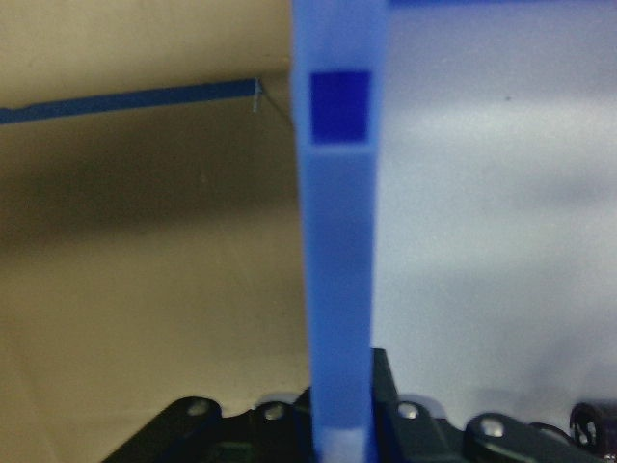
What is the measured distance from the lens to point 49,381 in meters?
0.329

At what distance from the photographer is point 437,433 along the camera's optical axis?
4.10 inches

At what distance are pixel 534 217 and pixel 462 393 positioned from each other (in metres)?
0.142

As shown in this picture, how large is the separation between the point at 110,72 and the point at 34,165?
0.252 ft

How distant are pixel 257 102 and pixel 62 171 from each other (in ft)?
0.424

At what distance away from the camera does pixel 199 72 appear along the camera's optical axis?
25.9 cm

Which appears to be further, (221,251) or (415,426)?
(221,251)

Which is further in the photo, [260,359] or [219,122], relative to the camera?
[260,359]

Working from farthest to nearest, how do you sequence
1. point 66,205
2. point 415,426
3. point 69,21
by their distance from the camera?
point 66,205 > point 69,21 > point 415,426

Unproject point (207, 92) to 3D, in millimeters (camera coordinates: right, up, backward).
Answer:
(-62, 82, -263)

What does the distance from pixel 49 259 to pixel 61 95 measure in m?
0.109

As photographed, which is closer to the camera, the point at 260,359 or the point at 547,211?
the point at 547,211

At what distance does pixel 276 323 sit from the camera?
321 mm

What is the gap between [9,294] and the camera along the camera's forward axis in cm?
30.5

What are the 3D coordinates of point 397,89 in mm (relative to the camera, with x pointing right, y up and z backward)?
(50, 83, -260)

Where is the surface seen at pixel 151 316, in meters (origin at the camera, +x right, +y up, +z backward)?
(-0.113, -0.060, -0.315)

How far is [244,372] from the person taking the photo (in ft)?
1.091

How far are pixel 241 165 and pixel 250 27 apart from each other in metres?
0.079

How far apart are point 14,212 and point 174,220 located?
101mm

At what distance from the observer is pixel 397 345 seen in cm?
32.3

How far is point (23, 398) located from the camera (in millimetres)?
332

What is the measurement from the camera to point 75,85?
259 millimetres

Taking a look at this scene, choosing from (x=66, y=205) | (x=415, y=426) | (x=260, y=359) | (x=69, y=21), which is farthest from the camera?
(x=260, y=359)
